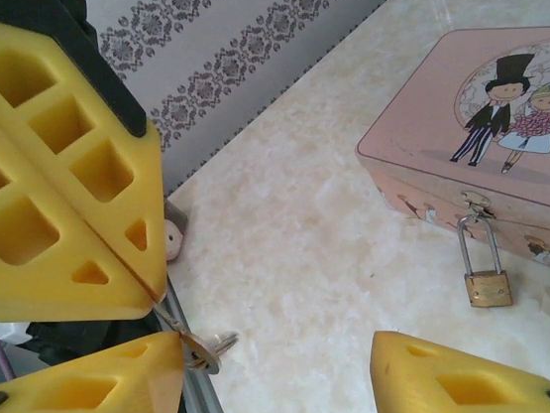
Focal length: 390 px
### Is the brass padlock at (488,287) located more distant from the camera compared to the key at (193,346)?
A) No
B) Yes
B

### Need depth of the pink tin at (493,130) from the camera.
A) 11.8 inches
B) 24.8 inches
A

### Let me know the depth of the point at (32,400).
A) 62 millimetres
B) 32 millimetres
A

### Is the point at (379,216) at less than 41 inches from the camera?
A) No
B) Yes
B

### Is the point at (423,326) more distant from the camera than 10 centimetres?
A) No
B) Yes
B

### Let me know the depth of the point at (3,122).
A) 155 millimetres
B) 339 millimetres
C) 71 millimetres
C

